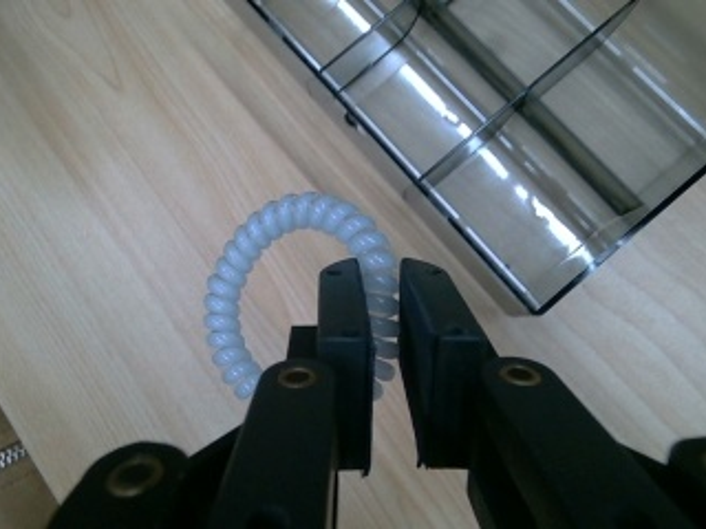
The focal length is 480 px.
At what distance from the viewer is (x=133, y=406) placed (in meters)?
0.199

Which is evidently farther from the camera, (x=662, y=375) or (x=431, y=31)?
(x=431, y=31)

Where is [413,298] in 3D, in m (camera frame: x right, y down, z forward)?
(0.011, 0.006, 0.085)

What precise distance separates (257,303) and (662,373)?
165 millimetres

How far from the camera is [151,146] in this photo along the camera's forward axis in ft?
0.704

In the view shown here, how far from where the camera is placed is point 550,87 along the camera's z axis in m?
0.206

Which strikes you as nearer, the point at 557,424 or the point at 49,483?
the point at 557,424

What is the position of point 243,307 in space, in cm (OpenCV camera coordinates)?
(-4.6, 1.8, 20.2)

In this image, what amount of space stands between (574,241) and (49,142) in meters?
0.238

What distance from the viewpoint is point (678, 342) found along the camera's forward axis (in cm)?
19.2

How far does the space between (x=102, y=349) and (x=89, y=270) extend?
36mm

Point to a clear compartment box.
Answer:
(581,133)

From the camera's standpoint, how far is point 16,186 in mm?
216

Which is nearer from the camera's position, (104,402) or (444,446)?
(444,446)

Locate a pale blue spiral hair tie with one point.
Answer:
(245, 263)

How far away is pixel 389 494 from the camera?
0.620ft

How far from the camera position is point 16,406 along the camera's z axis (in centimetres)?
20.2

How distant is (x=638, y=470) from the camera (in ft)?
0.168

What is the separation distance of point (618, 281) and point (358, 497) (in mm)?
136
